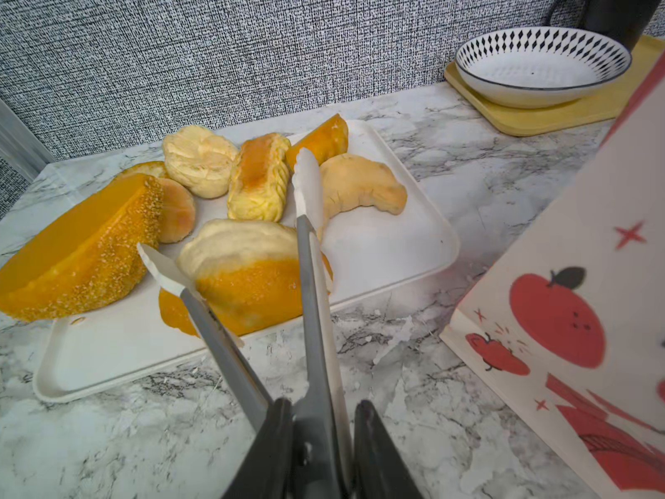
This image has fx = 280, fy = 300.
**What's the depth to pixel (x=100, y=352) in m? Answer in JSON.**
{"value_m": 0.226}

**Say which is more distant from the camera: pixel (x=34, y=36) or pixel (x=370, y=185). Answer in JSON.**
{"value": "pixel (x=34, y=36)"}

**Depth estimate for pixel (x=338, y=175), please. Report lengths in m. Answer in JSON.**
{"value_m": 0.273}

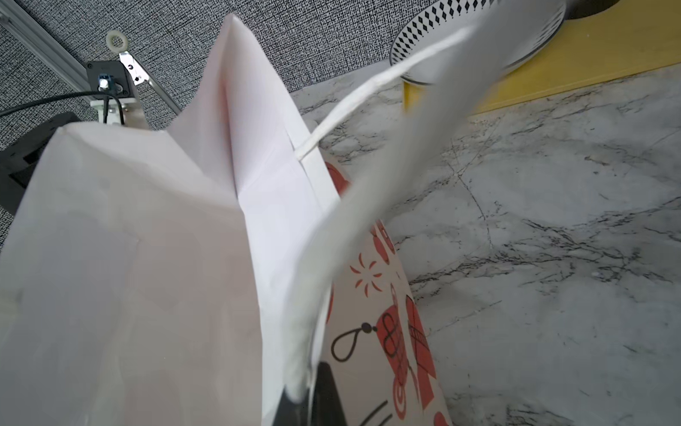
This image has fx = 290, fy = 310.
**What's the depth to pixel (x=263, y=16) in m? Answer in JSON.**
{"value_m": 0.529}

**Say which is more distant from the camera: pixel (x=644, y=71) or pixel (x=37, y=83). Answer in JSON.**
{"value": "pixel (x=37, y=83)"}

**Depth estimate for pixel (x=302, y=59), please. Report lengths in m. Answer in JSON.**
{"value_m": 0.583}

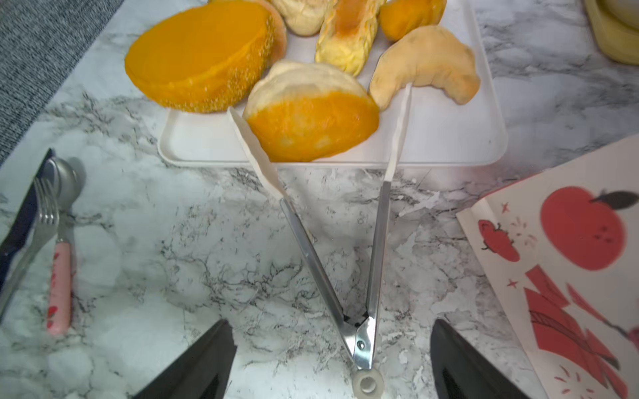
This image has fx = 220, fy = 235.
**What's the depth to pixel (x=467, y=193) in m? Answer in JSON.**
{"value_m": 0.222}

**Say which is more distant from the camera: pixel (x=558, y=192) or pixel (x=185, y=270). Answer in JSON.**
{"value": "pixel (x=185, y=270)"}

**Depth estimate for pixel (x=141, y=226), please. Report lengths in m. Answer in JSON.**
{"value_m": 0.232}

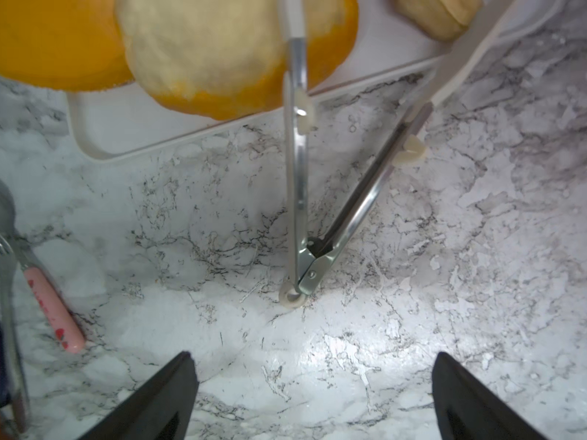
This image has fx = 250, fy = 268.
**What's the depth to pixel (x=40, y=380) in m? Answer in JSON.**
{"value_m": 0.237}

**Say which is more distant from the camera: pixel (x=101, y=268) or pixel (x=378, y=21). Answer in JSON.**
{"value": "pixel (x=101, y=268)"}

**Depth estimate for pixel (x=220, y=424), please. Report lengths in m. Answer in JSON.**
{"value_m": 0.202}

